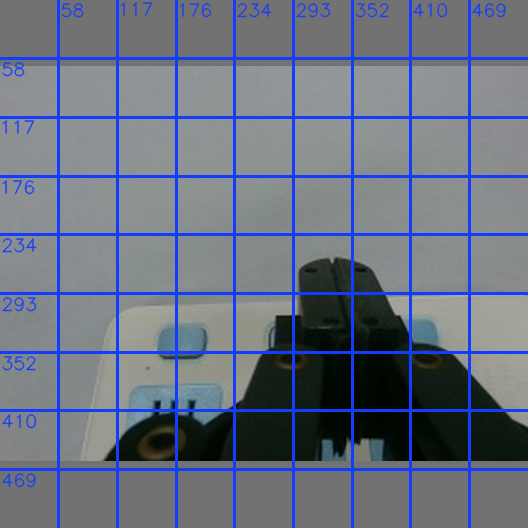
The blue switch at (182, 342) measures 13 mm across.
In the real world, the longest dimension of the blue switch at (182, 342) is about 19 mm.
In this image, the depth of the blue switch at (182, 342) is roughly 154 mm.
